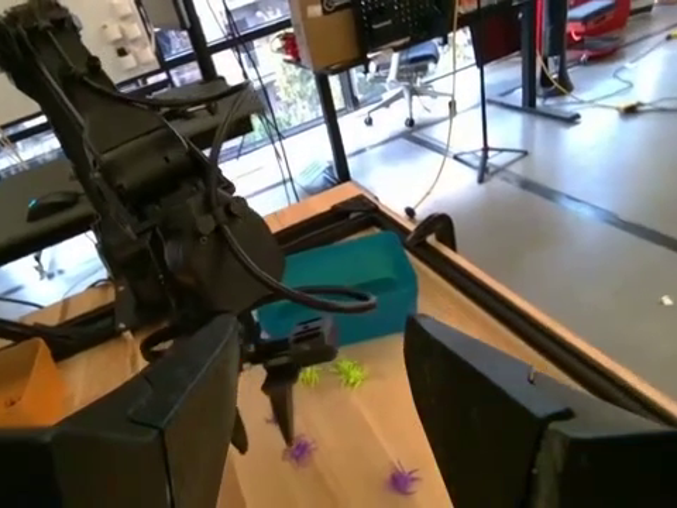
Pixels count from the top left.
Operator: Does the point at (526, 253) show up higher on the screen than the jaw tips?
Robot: yes
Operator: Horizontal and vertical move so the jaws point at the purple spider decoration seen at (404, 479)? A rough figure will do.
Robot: right: 9cm, down: 26cm
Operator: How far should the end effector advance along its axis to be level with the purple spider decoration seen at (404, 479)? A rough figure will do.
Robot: 20cm
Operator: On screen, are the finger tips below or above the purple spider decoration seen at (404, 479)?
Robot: above
